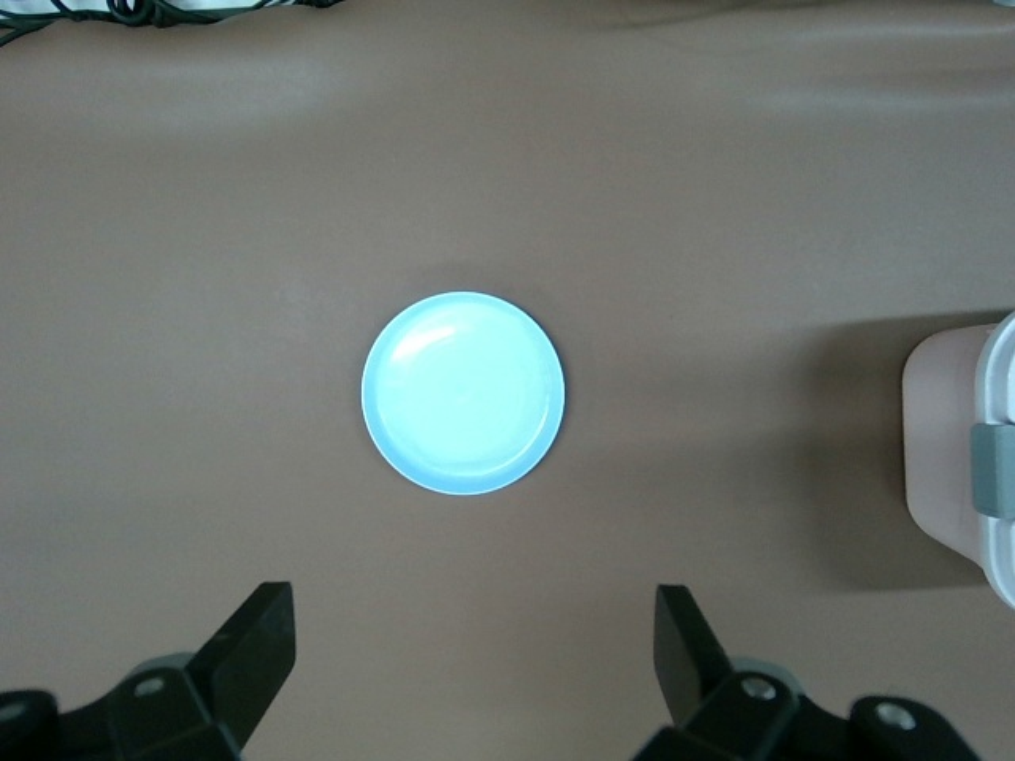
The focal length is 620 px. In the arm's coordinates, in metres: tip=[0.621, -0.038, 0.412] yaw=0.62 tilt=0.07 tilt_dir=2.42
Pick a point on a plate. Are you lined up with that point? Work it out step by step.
Plate: pixel (465, 393)
Spot straight below the gripper: (509, 443)
Error right in the picture: about -0.040 m
Error up in the picture: about 0.047 m
Picture right, in the arm's axes = (cos(yaw), sin(yaw)) = (cos(0.62), sin(0.62)) = (0.814, 0.581)
Picture up, in the arm's axes = (-sin(yaw), cos(yaw)) = (-0.581, 0.814)
Move = error right * picture right + error up * picture up = -0.040 * (0.814, 0.581) + 0.047 * (-0.581, 0.814) = (-0.060, 0.015) m
New position = tip + move = (0.621, -0.038) + (-0.060, 0.015) = (0.561, -0.023) m
Distance to move = sqrt((-0.060)^2 + 0.015^2) = 0.062 m
Lined up (within 0.02 m)? 0.062 >= 0.02, so no
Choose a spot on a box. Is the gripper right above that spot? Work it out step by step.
Box: pixel (971, 478)
Spot straight below the gripper: (509, 443)
Error right in the picture: about 0.331 m
Error up in the picture: about -0.014 m
Picture right, in the arm's axes = (cos(yaw), sin(yaw)) = (cos(0.62), sin(0.62)) = (0.814, 0.581)
Picture up, in the arm's axes = (-sin(yaw), cos(yaw)) = (-0.581, 0.814)
Move = error right * picture right + error up * picture up = 0.331 * (0.814, 0.581) + (-0.014) * (-0.581, 0.814) = (0.278, 0.181) m
New position = tip + move = (0.621, -0.038) + (0.278, 0.181) = (0.899, 0.143) m
Distance to move = sqrt(0.278^2 + 0.181^2) = 0.332 m
Lined up (within 0.02 m)? 0.332 >= 0.02, so no
